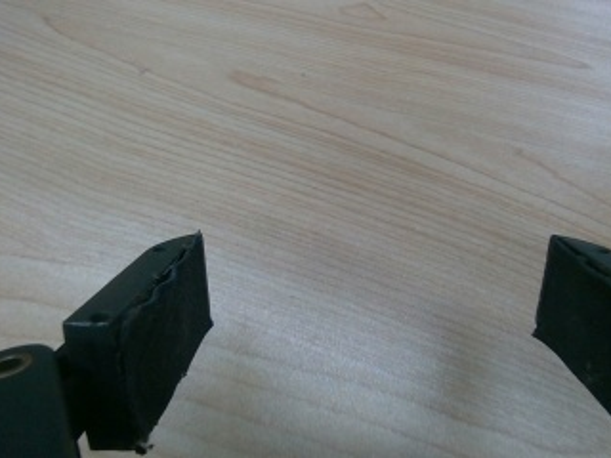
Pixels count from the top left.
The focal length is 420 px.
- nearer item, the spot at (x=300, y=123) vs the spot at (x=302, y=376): spot at (x=302, y=376)
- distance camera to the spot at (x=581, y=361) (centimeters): 7.8
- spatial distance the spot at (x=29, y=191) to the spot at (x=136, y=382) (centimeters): 11.2
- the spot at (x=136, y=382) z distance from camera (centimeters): 6.9
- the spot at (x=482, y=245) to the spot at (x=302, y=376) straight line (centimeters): 7.2
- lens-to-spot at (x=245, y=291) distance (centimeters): 13.1
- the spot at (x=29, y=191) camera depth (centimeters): 14.9
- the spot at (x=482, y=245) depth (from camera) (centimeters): 13.5
